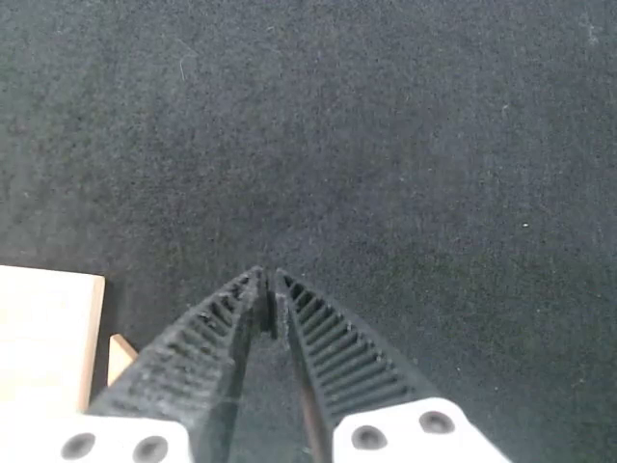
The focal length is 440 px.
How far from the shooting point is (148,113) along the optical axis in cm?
17.2

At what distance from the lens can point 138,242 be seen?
16.5cm

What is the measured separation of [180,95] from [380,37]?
82mm

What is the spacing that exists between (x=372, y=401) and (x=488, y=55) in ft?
0.484

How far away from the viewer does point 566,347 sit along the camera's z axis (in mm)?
159

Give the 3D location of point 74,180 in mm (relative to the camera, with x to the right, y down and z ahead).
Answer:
(-88, -17, 169)

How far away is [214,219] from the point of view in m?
0.166

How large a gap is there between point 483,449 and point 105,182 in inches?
6.01

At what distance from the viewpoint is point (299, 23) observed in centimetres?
17.5

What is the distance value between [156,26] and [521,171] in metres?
0.154

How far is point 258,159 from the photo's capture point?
0.169 meters

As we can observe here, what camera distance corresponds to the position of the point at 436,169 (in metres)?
0.168

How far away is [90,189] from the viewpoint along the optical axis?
0.553 ft

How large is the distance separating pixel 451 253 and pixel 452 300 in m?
0.017

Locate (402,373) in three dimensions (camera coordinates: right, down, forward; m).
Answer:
(0.020, 0.030, 0.088)

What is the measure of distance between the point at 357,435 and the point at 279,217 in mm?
101

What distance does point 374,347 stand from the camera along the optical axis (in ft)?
0.314

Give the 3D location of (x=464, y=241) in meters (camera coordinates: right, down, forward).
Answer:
(0.060, 0.006, 0.164)
